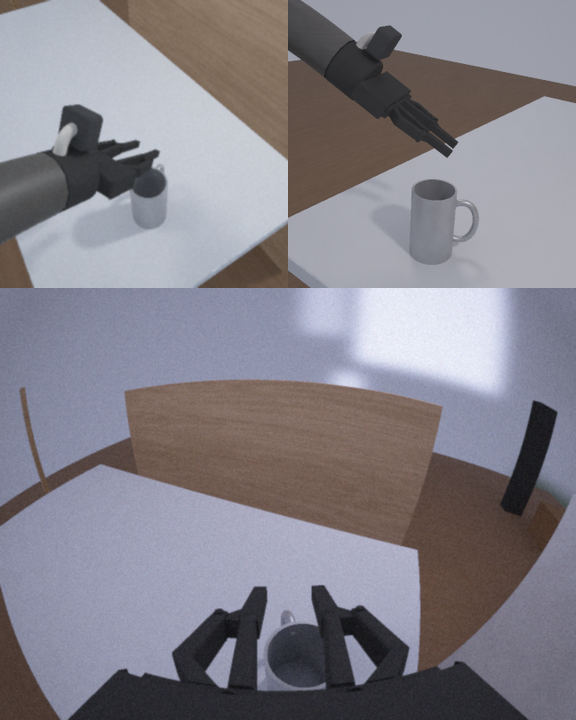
Please tell me the depth of the surface at [123, 552] as seen from the camera.
Options: 39.4 centimetres | 27.7 centimetres
39.4 centimetres
Compare the depth of the mug near [294, 656] and the surface at [104, 609]; which is closer to the camera?
Options: the surface at [104, 609] | the mug near [294, 656]
the mug near [294, 656]
Report the depth value at the surface at [89, 554].
Options: 37.3 centimetres | 76.5 centimetres
37.3 centimetres
